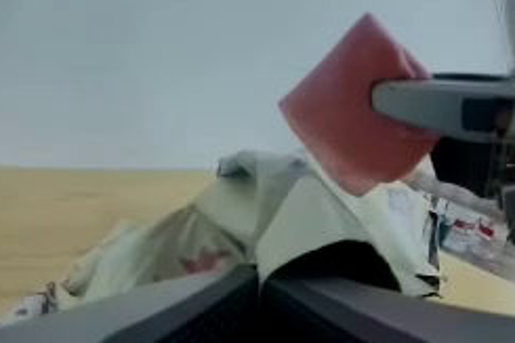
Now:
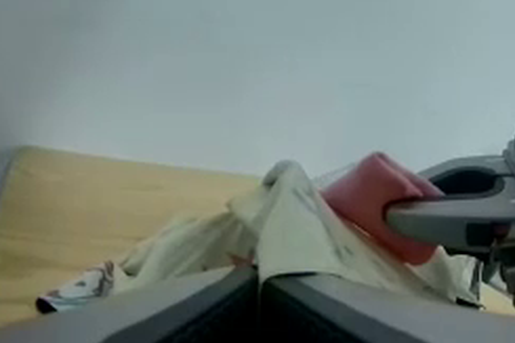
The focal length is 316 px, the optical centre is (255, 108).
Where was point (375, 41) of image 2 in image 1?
[311, 24]
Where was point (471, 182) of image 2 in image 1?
moved
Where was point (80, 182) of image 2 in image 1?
[14, 198]
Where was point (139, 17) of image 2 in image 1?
[62, 15]
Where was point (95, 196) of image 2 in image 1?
[31, 212]
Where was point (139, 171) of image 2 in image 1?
[78, 179]
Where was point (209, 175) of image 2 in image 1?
[152, 176]
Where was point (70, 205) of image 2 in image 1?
[4, 225]
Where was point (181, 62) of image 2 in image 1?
[111, 59]
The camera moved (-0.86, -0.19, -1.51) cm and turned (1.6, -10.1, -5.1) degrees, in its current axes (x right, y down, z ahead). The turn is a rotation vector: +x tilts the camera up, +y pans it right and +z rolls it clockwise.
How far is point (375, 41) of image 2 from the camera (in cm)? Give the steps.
Match in image 1: (311, 24)
Lens distortion: small
Without the rotation = (311, 24) rotated by (-1.6, 10.1, 5.1) degrees = (378, 37)
Shift in y = 37 - 41 = -4 px, too small to triangulate
Depth by eye: about 69.2 cm
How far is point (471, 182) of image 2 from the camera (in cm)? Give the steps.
Match in image 1: it moved, so can't triangulate
Depth by eye: about 22.6 cm
